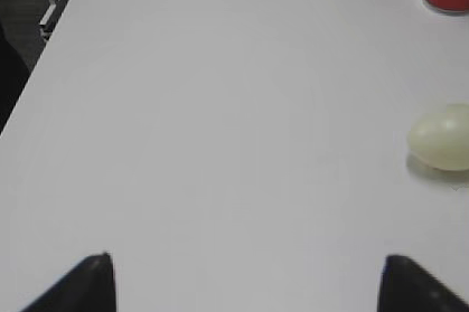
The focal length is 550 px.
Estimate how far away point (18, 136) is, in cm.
45.0
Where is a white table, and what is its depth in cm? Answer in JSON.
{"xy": [209, 67], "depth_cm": 48.3}
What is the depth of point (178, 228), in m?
0.382
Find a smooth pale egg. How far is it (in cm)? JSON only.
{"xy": [452, 135], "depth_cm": 35.7}
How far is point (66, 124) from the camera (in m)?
0.454
